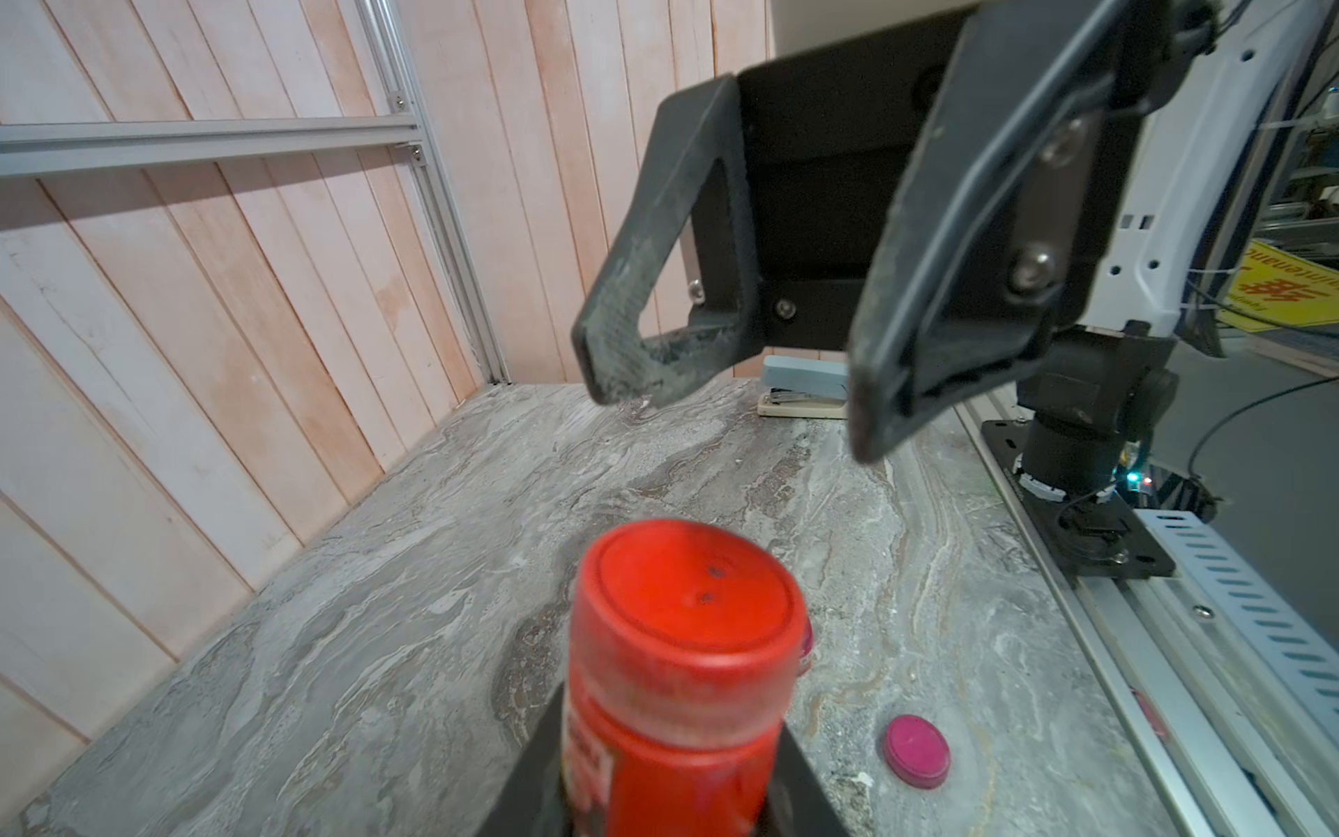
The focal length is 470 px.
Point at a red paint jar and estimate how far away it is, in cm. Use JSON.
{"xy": [685, 640], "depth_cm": 5.5}
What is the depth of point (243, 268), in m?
0.473
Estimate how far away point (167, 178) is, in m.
0.417
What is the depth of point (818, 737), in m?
0.285
